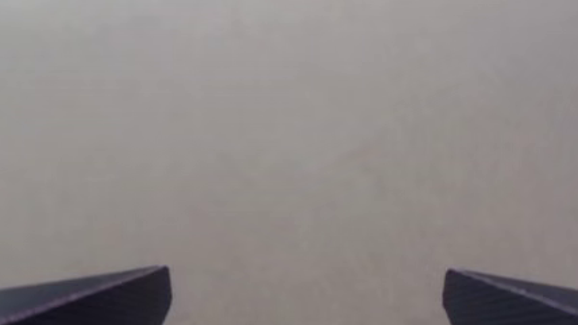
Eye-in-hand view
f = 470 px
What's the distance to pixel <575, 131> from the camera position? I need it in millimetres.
I'd say 281 millimetres.
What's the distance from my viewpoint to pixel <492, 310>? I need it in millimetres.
Its depth is about 85 millimetres.
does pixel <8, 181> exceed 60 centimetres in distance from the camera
nope
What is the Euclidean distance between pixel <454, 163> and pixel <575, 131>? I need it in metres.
My estimate is 0.101 metres.
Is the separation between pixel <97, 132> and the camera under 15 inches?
yep
